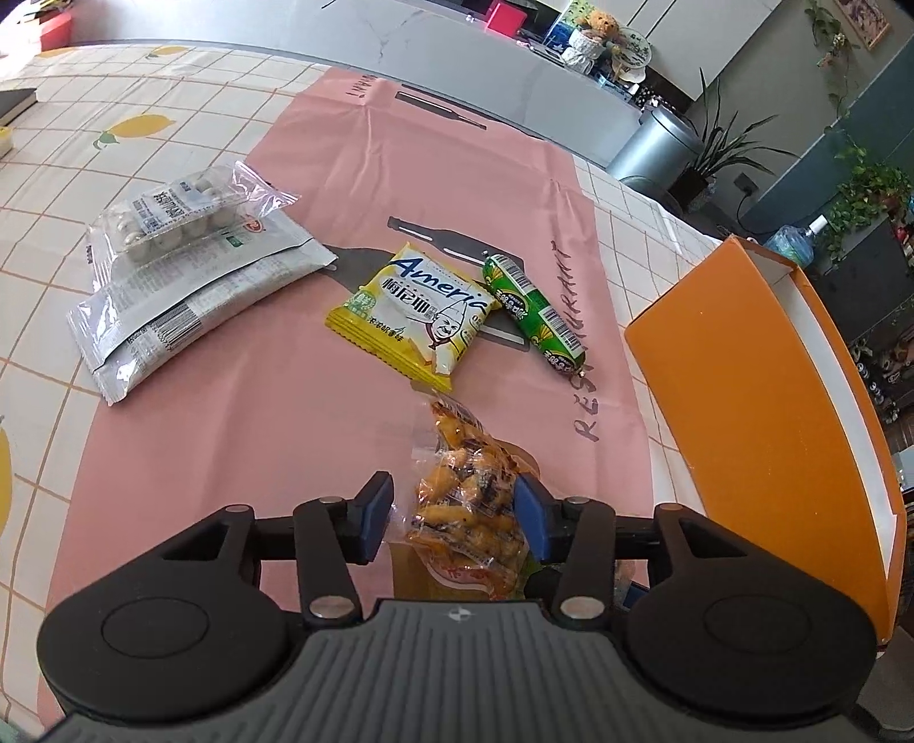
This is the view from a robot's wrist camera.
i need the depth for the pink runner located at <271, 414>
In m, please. Around 0.171 meters.
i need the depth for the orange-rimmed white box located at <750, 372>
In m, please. Around 0.218 meters.
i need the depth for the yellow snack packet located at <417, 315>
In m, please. Around 0.211 meters.
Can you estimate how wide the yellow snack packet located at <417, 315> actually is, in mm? Around 60 millimeters.
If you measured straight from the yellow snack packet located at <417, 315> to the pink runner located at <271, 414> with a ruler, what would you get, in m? Around 0.086 meters.
